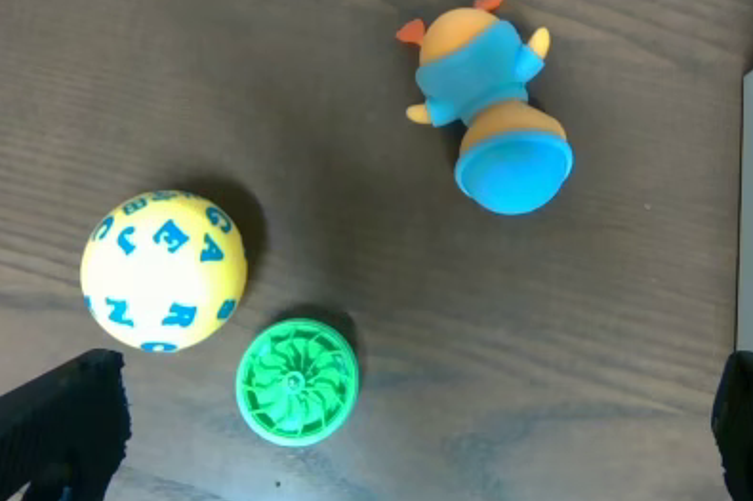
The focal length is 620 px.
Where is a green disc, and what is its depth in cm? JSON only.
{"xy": [296, 381], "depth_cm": 25.9}
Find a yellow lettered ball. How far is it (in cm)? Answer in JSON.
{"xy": [164, 260], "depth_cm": 23.5}
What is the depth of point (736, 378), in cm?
8.5
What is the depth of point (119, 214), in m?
0.245
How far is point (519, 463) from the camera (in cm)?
28.1
